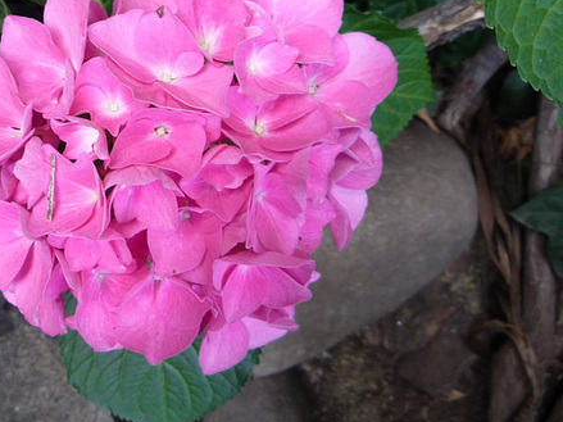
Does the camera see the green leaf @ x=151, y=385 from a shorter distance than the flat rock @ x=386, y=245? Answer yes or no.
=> yes
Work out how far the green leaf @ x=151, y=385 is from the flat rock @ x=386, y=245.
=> 17.2 cm
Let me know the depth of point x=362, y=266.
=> 49.1 cm
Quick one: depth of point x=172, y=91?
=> 26.9 cm
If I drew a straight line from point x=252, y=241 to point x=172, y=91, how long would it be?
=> 4.5 cm
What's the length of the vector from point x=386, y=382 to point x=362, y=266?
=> 9.4 cm
